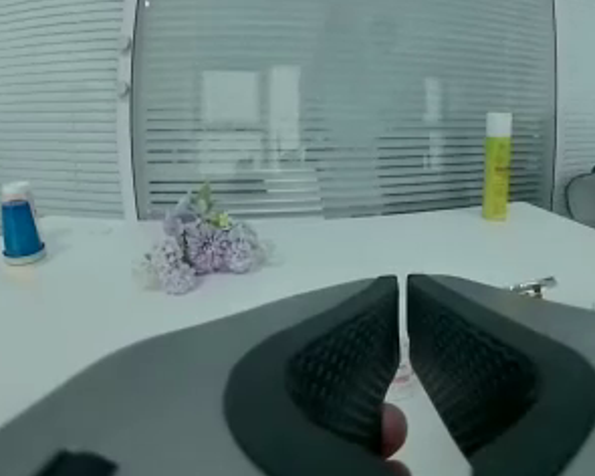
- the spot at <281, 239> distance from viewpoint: 58.8 centimeters
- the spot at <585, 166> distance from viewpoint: 61.1 centimeters
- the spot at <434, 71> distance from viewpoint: 54.7 centimeters
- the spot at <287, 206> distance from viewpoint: 68.0 centimeters
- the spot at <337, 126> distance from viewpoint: 60.8 centimeters
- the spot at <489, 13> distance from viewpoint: 47.8 centimeters
